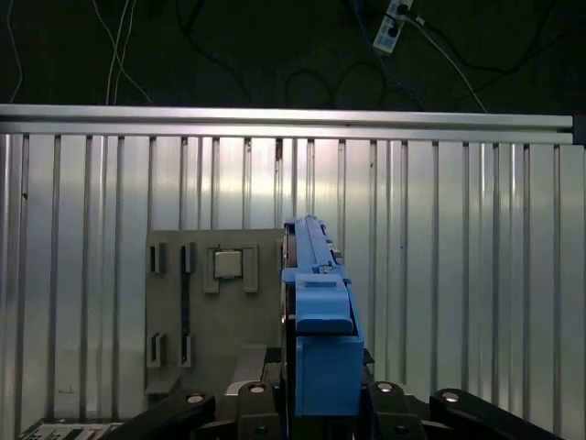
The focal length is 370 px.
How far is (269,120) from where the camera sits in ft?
1.513

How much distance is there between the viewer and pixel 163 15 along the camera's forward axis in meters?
1.296

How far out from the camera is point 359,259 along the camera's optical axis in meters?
0.459

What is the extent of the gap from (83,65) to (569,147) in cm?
147.0

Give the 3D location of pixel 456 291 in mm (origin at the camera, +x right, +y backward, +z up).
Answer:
(211, -460, -86)

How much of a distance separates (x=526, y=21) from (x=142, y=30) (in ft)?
4.658

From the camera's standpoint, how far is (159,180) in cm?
45.7

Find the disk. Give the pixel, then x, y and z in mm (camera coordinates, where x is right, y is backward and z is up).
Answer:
[316,293], at (8, -113, -22)

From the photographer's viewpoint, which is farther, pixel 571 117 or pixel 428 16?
pixel 428 16

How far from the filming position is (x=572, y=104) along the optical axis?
133.9 cm

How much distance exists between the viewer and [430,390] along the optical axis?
45.5cm

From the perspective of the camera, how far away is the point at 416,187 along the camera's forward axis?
0.463 m

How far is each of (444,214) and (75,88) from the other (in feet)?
4.503

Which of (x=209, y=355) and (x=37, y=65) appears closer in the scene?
(x=209, y=355)

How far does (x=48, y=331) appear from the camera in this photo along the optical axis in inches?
17.66

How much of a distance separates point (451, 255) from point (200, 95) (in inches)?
43.41

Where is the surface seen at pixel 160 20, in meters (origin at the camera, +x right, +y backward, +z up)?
(-0.469, -1.296, 0.732)

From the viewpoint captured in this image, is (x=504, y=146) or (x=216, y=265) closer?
(x=216, y=265)
